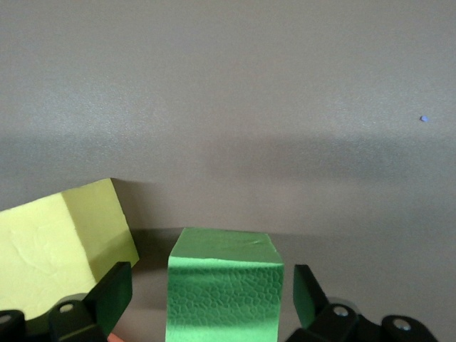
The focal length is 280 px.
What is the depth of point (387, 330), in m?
0.094
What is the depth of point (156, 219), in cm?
20.0
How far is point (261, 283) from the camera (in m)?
0.143
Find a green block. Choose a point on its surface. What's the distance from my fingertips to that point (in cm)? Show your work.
Where the fingertips would meet: pixel (212, 278), depth ~ 16.4 cm
Green block: pixel (225, 273), depth ~ 14.3 cm
Ahead = object depth - fingertip depth = 14.3 - 16.4 = -2.1 cm
Right of the fingertips ~ 0.8 cm
Down from the fingertips ~ -1.1 cm
Distance = sqrt(ahead**2 + right**2 + down**2) = sqrt((-2.1)**2 + 0.8**2 + (-1.1)**2) = 2.5 cm
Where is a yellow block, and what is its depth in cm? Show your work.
Pixel: (64, 239)
Opposite edges: (41, 199), (72, 293)
Size in the image = sqrt((72 - 41)**2 + (293 - 199)**2) = 99 px
Real size ~ 5.3 cm
Depth = focal length * real size / size in the image = 280 * 5.3 / 99 = 15.0 cm
